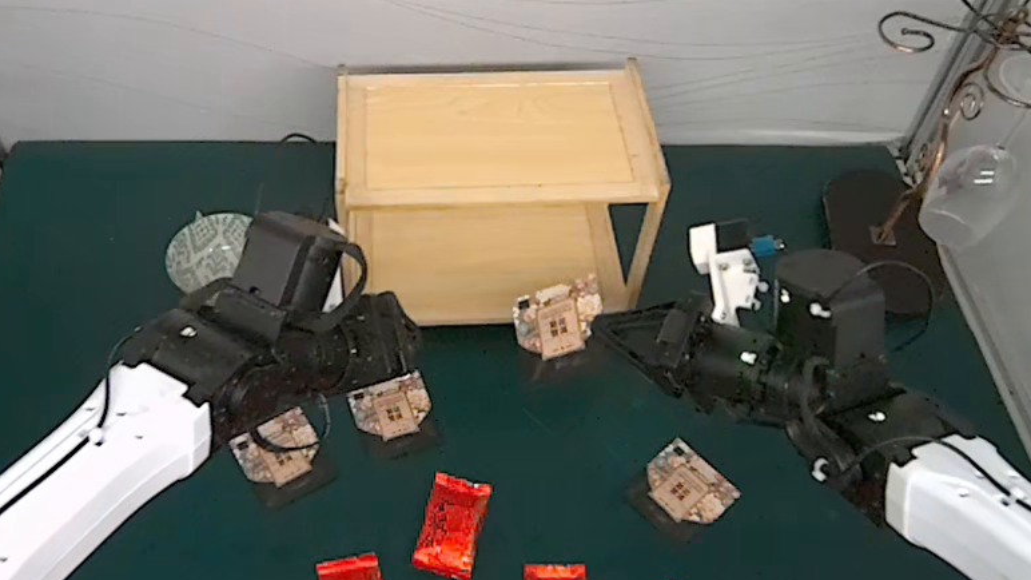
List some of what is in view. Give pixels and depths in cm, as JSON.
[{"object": "metal scroll cup stand", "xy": [907, 32], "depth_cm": 87.7}, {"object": "clear wine glass", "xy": [972, 185], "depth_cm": 90.9}]
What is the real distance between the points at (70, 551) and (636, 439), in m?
0.64
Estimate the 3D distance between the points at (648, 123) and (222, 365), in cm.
54.2
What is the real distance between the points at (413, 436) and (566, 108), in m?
0.37
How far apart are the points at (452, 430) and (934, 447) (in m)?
0.49
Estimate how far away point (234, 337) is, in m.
0.61
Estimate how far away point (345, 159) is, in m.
0.93
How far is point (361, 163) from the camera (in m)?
0.94
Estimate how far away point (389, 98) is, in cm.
99.2
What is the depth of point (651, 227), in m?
0.94
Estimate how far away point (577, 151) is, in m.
0.95
